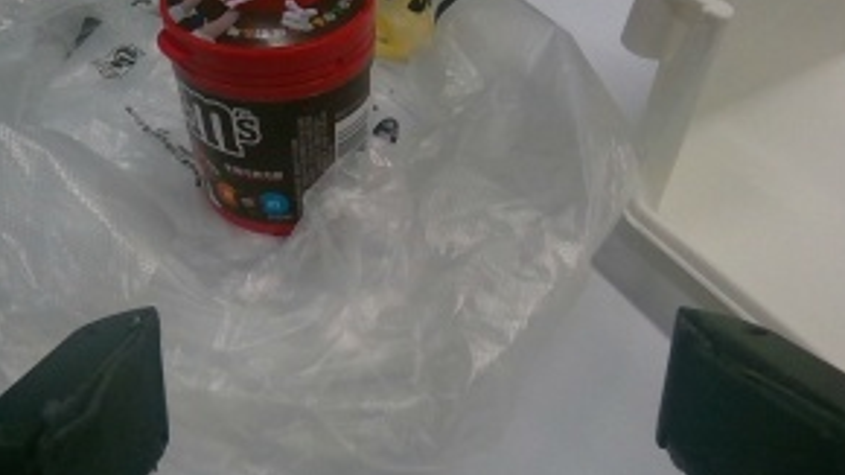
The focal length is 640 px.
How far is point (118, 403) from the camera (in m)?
0.077
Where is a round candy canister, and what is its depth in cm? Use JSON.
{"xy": [266, 39], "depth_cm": 17.1}
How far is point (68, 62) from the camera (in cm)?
27.6
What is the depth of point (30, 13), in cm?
24.8
